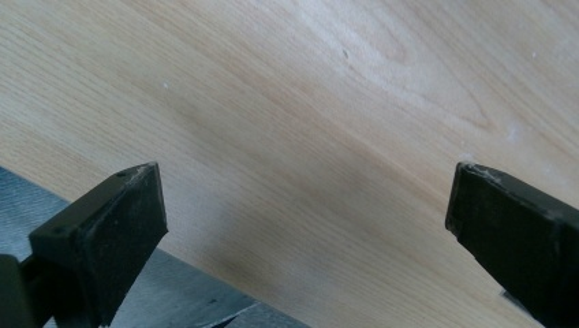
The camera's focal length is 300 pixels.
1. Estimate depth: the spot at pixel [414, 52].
11.5 centimeters.
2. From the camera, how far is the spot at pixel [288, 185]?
12.3 centimeters.
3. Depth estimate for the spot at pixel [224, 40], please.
11.2 centimeters.
